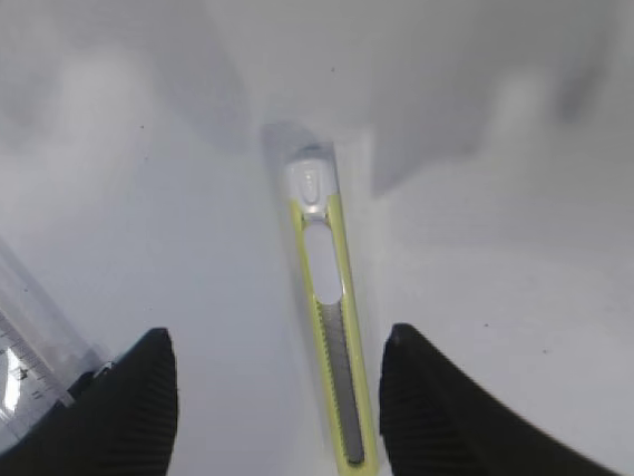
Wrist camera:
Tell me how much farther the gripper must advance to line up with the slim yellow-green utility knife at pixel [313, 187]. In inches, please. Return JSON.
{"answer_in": 2.0}
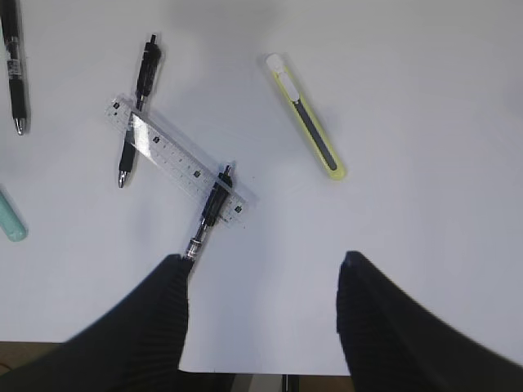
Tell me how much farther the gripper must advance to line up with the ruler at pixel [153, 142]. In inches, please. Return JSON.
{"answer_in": 10.0}
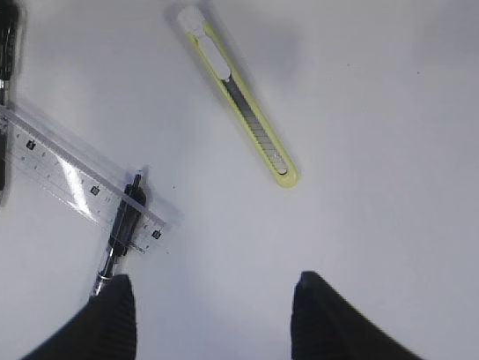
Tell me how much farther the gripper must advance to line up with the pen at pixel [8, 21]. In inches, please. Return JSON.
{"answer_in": 7.6}
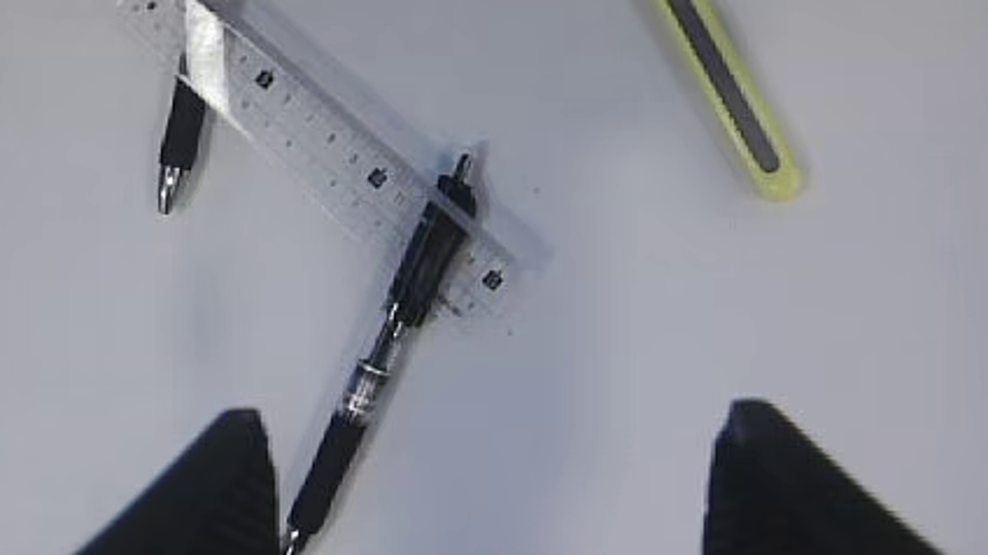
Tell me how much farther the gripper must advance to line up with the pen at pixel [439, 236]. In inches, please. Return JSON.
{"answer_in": 8.9}
